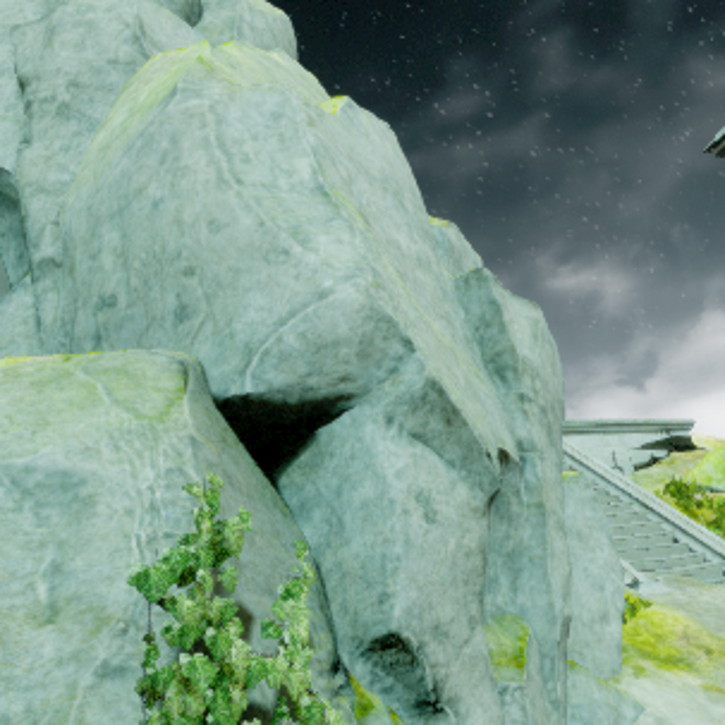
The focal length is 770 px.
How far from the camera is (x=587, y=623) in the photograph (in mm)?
7828

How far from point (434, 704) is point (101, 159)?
5089 mm

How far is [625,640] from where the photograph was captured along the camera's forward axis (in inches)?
347

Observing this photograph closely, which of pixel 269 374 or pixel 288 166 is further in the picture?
pixel 288 166

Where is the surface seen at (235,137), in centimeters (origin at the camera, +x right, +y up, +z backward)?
(-92, 166, -616)

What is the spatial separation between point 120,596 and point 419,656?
84.7 inches

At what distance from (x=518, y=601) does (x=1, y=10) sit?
1066cm

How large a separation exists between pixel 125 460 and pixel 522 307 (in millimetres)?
4856

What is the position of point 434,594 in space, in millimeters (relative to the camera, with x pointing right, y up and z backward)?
(507, -1620, -5139)

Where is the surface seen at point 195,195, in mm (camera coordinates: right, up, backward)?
(-1179, 1177, -5907)

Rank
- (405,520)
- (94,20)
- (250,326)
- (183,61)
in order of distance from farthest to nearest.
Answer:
(94,20), (183,61), (250,326), (405,520)

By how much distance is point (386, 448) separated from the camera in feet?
17.3

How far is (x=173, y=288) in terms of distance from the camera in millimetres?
5843

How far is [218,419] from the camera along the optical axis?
5229 millimetres

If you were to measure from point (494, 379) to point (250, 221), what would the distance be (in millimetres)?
2855

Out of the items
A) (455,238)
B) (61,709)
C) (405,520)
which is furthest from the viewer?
(455,238)

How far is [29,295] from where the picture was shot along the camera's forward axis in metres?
9.67

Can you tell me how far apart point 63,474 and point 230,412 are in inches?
56.8

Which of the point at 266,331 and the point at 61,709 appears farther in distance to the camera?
the point at 266,331

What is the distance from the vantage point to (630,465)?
18542 millimetres

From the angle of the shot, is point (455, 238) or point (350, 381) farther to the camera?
point (455, 238)

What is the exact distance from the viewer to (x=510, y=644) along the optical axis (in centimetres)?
605

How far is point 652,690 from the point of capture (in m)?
7.55
